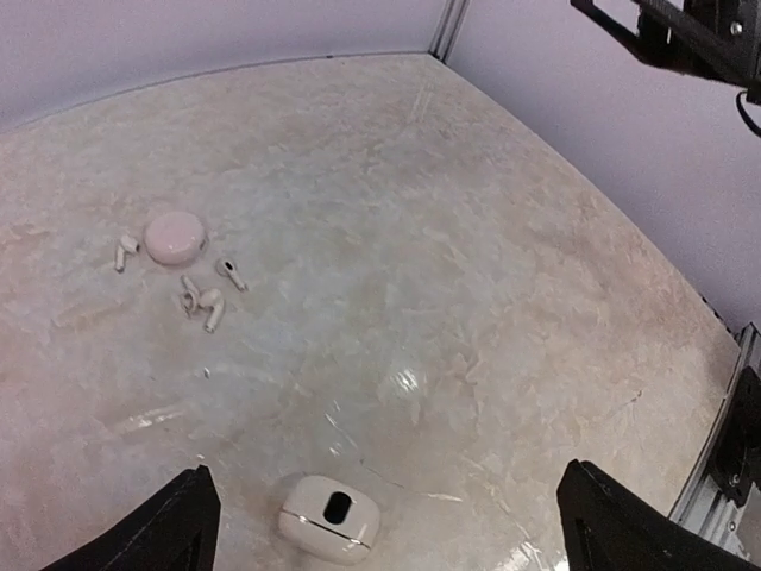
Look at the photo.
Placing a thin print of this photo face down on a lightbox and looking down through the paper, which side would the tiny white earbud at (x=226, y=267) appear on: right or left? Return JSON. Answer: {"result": "right"}
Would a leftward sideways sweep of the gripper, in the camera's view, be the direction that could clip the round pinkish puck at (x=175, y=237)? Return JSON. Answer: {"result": "yes"}
